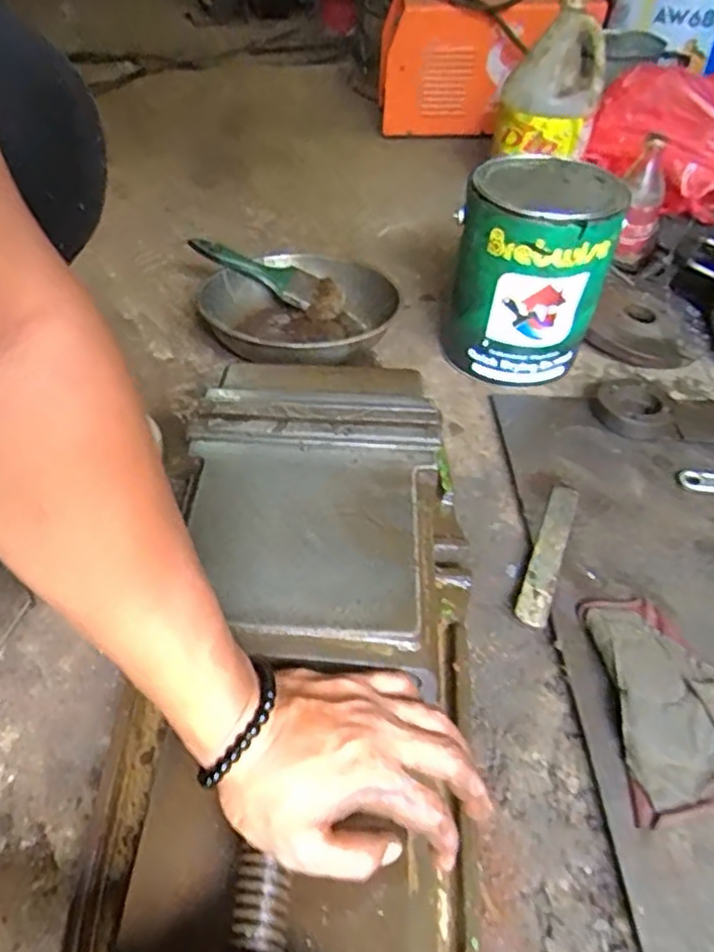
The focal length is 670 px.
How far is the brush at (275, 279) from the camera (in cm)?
88.4
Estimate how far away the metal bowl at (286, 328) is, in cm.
84.9
